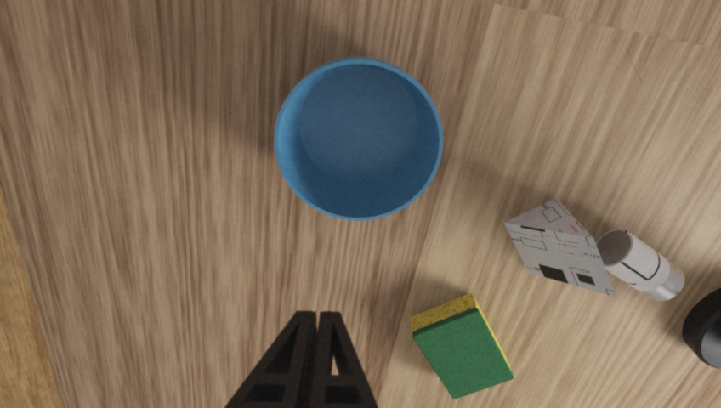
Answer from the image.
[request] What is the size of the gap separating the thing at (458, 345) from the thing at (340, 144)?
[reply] 12 centimetres.
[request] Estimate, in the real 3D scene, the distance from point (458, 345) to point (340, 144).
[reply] 20 centimetres.
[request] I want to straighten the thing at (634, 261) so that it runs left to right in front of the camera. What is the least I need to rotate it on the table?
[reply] 34°.
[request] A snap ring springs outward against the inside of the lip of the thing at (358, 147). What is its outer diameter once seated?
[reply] 10 centimetres.
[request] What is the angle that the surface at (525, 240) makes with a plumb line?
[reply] 36°.
